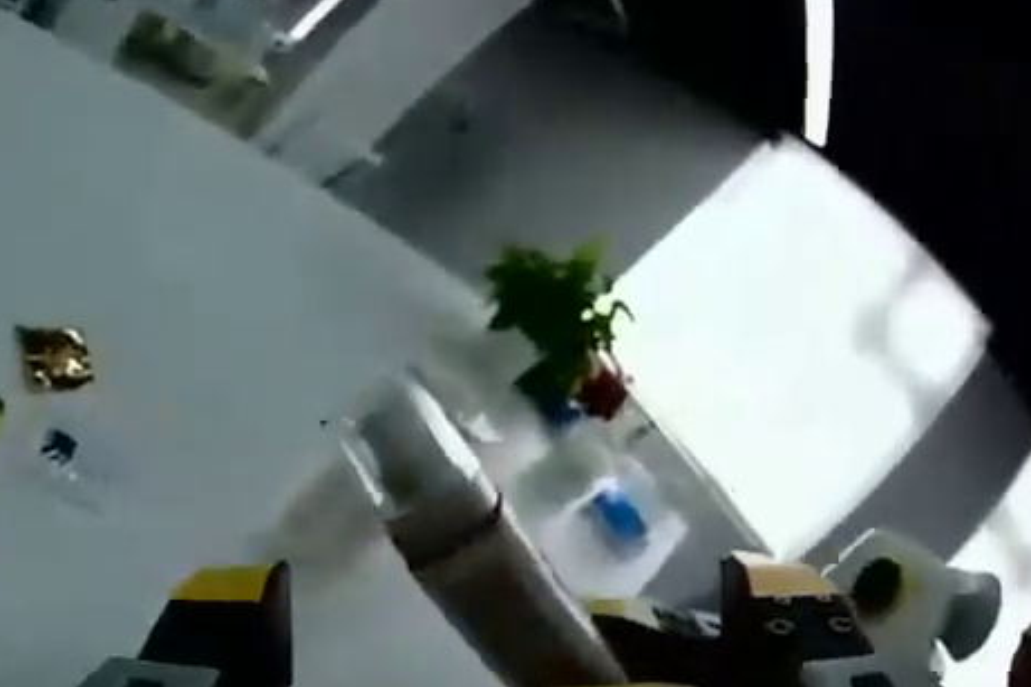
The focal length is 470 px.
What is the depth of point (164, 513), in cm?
25.0
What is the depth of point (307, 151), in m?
1.130
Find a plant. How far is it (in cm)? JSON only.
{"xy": [551, 303], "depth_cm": 106.1}
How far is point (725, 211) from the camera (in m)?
2.352
